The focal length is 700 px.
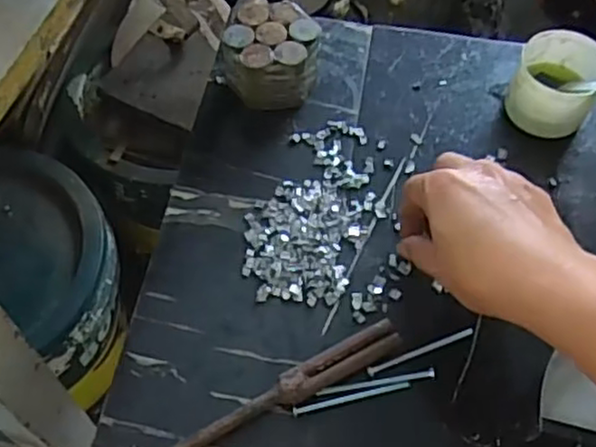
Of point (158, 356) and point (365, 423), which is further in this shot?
point (365, 423)

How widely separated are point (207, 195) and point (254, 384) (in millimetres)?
150

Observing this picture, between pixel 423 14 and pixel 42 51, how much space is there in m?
1.21

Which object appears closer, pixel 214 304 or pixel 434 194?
pixel 434 194

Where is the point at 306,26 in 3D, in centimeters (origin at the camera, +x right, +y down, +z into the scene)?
(0.6, -15.3, 54.2)

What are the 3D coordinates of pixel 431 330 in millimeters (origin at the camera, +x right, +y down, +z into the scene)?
(89, 71, 464)

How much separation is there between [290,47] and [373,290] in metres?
0.20

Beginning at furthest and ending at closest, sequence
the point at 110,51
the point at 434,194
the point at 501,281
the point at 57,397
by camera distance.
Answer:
the point at 110,51, the point at 57,397, the point at 434,194, the point at 501,281

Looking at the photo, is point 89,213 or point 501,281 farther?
point 89,213

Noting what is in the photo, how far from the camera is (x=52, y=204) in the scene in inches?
32.12

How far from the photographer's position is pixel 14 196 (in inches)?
32.66

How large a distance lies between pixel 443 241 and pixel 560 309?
0.08 m

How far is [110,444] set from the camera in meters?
0.42

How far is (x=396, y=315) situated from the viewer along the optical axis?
47.0 centimetres

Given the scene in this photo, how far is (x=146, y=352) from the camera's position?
45.1cm

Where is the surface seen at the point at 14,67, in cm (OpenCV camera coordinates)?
(-14.5, -8.0, 35.4)

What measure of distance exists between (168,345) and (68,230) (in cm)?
39.1

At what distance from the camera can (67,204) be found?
81.1 centimetres

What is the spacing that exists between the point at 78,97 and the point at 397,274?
1.908ft

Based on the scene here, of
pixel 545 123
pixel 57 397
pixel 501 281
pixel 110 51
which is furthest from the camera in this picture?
pixel 110 51

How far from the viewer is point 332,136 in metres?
0.55

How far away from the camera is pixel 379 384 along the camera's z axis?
1.461ft

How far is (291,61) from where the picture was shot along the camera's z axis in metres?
0.53
